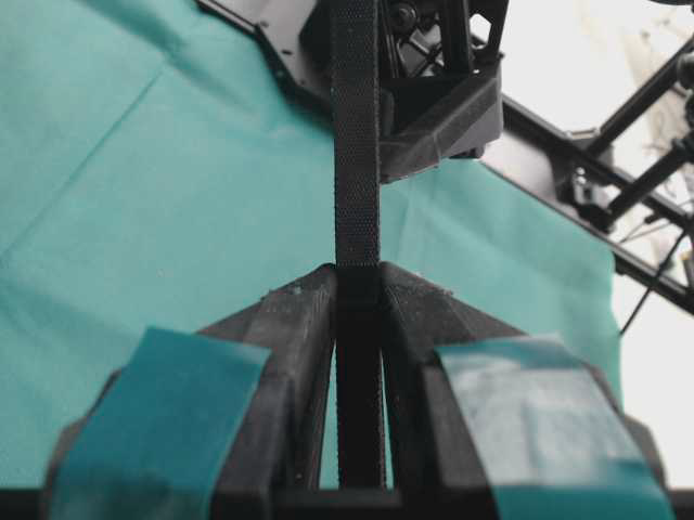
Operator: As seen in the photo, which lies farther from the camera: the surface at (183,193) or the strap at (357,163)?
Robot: the surface at (183,193)
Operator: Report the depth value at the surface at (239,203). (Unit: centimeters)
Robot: 53.0 cm
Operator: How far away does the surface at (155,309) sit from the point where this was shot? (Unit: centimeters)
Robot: 43.8 cm
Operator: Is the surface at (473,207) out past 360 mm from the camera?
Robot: yep
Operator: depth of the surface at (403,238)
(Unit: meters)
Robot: 0.598 m
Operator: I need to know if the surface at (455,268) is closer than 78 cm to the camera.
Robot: yep
